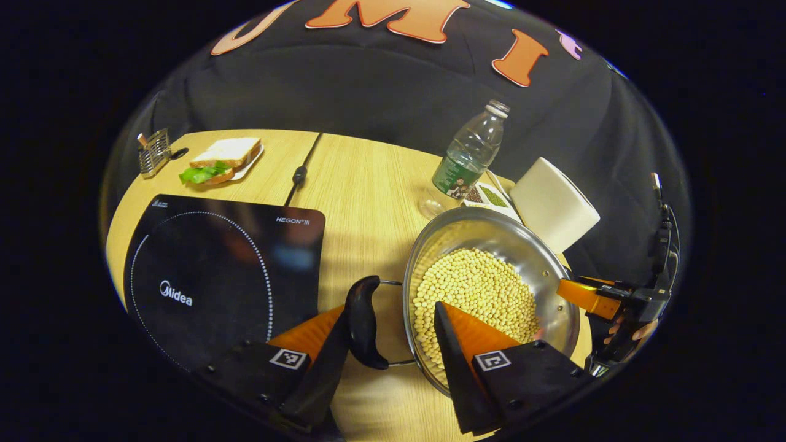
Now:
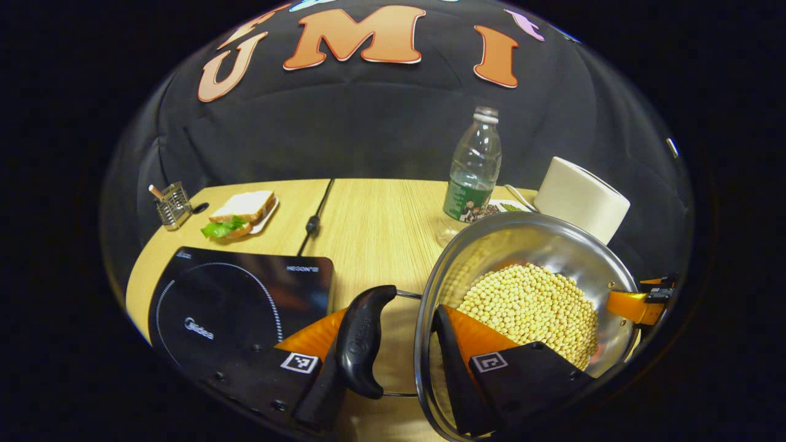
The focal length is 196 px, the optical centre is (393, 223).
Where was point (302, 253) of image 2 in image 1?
[289, 203]
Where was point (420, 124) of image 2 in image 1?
[423, 97]
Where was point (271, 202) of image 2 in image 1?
[256, 149]
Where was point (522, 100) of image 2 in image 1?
[527, 99]
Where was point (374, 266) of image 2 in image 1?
[358, 223]
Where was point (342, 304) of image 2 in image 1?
[326, 259]
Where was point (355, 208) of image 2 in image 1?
[342, 165]
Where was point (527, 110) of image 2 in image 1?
[529, 110]
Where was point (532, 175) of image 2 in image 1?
[513, 167]
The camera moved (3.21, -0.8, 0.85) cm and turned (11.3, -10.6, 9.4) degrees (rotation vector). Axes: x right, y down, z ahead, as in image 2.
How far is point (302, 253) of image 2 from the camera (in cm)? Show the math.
Same point in image 1: (289, 203)
Lens distortion: too large to triangulate
Estimated depth ≈ 26.7 cm
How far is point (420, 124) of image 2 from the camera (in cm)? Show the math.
Same point in image 1: (423, 97)
Lens distortion: too large to triangulate
Estimated depth ≈ 43.9 cm
